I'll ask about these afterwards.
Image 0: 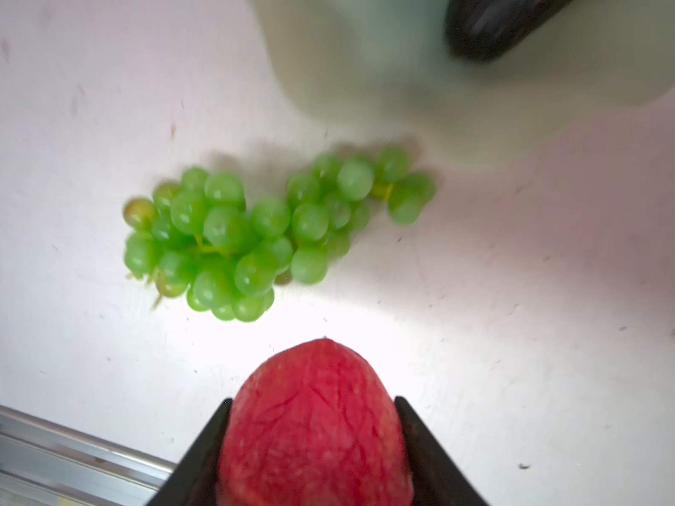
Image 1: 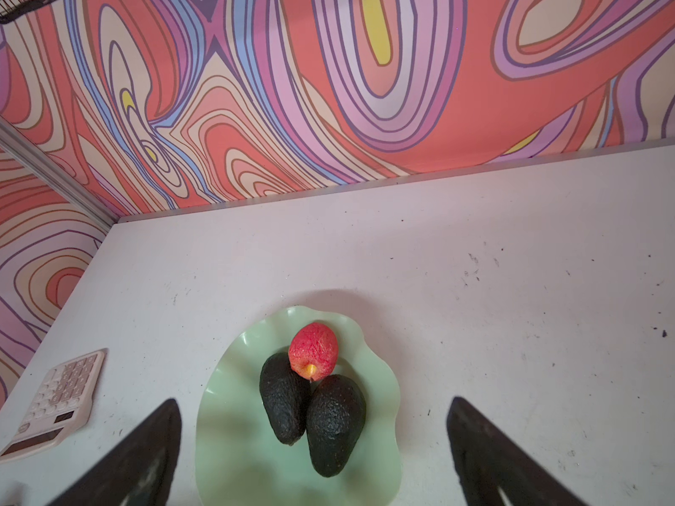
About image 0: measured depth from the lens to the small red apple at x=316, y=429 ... 69 mm
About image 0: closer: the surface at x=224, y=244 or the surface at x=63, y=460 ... the surface at x=224, y=244
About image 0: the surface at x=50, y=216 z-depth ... 179 mm
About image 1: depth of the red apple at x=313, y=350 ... 306 mm
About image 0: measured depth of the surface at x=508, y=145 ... 184 mm
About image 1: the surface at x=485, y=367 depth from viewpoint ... 337 mm
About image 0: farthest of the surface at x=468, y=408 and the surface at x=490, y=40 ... the surface at x=468, y=408
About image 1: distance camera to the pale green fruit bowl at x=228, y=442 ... 316 mm
